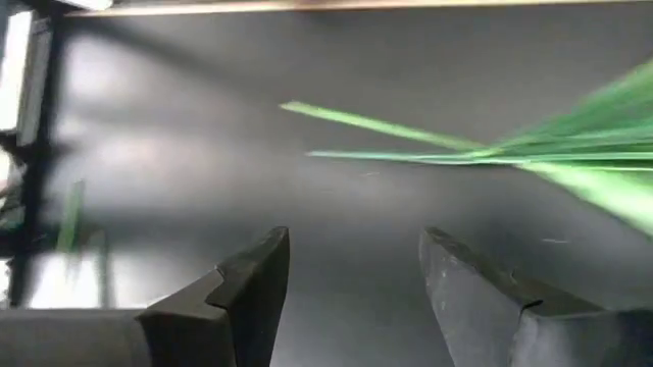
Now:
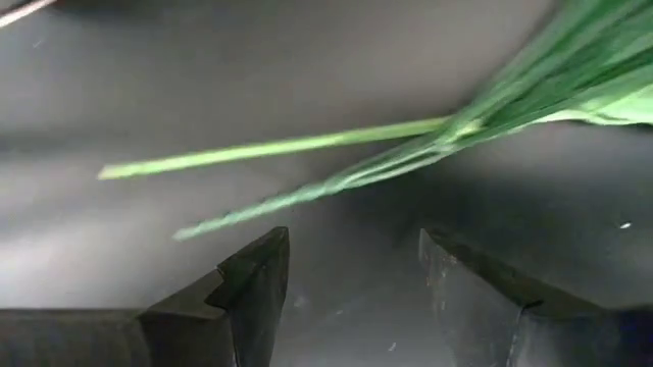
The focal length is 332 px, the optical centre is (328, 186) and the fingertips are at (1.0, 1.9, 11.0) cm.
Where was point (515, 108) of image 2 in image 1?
[526, 150]
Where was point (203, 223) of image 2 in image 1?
[329, 151]
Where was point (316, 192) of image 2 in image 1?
[394, 156]
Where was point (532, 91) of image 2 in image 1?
[544, 142]
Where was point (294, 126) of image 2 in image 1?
[400, 119]
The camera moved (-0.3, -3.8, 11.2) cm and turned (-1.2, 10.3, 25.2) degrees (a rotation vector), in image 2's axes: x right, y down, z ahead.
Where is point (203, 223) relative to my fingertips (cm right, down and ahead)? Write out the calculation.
In image 1: (329, 151)
Lens distortion: small
Corrected for the turn = (329, 151) rotated by (1.2, -10.3, -25.2) degrees = (254, 160)
Parallax in y = 160 − 223 = -63 px
Pixels from centre = 160 − 186 = -26 px
Depth = (focal length × move down − pixels from centre × move ahead) ÷ parallax = (332 × (-3.8) − (-26) × 11.2) ÷ (-63) = (-1261.6 − (-291.2)) ÷ (-63) = -970.4 ÷ (-63) = 15.4 cm
Right of the camera = (x − centre x) × depth ÷ focal length = (203 − 328) × 15.4 ÷ 332 = -5.8 cm
Down from the camera = (y − centre y) × depth ÷ focal length = (223 − 186) × 15.4 ÷ 332 = 1.7 cm
Offset = (right, down, depth) − fingertips = (-5.8, 1.7, 15.4) − (1.0, 1.9, 11.0) = (-6.8, -0.2, 4.4) cm
Would closing now pinch that exact spot? no
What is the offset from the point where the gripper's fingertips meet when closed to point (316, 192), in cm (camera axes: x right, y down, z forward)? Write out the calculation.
In image 1: (394, 156)
Lens distortion: small
Corrected for the turn = (394, 156) rotated by (1.2, -10.3, -25.2) degrees = (315, 138)
Parallax in y = 138 − 192 = -54 px
Pixels from centre = 138 − 186 = -48 px
Depth = (focal length × move down − pixels from centre × move ahead) ÷ parallax = (332 × (-3.8) − (-48) × 11.2) ÷ (-54) = (-1261.6 − (-537.6)) ÷ (-54) = -724 ÷ (-54) = 13.4 cm
Right of the camera = (x − centre x) × depth ÷ focal length = (316 − 328) × 13.4 ÷ 332 = -0.5 cm
Down from the camera = (y − centre y) × depth ÷ focal length = (192 − 186) × 13.4 ÷ 332 = 0.2 cm
Offset = (right, down, depth) − fingertips = (-0.5, 0.2, 13.4) − (1.0, 1.9, 11.0) = (-1.5, -1.7, 2.4) cm
Would closing now pinch that exact spot? no
